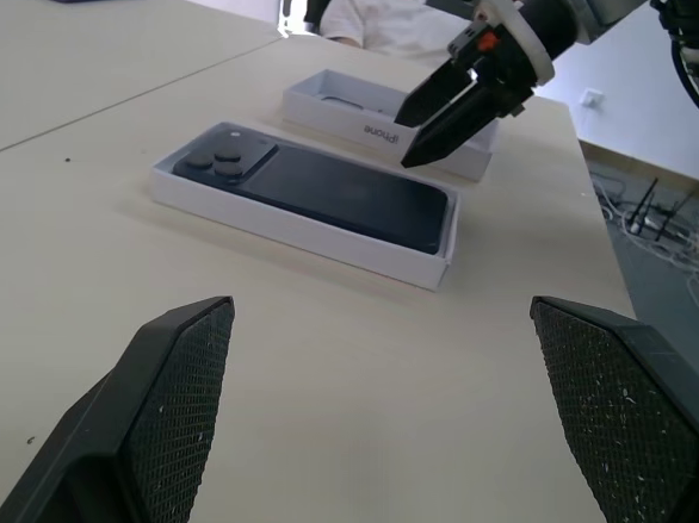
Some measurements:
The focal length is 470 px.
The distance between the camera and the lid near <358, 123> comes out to 39.8 centimetres.
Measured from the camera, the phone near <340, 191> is 28.0 centimetres away.
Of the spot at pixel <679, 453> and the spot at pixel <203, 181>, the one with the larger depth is the spot at pixel <203, 181>.
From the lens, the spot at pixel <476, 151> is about 37.6 centimetres away.
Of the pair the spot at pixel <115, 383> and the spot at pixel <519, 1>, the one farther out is the spot at pixel <519, 1>.
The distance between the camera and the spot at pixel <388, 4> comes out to 111.3 centimetres.
